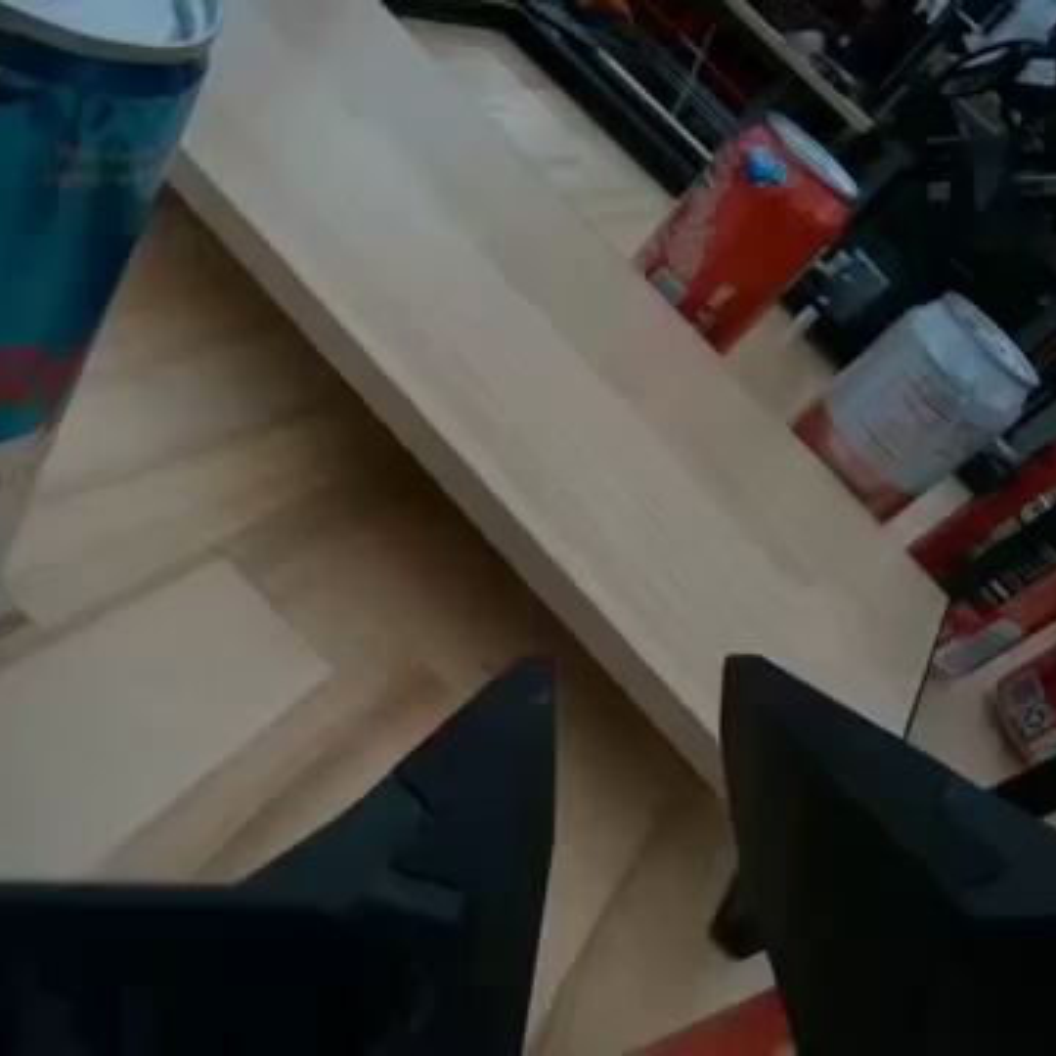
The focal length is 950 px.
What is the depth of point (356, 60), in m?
0.389
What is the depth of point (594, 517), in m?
0.276
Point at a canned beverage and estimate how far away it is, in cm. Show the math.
Pixel: (764, 215)
Edge pixels: (672, 304), (823, 148)
Apparent size = √((823 - 672)² + (304 - 148)²) = 217 px
Actual size ≈ 9.3 cm
Depth = focal length · actual size / apparent size = 950 · 9.3 / 217 = 40.7 cm
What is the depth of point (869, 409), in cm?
40.5
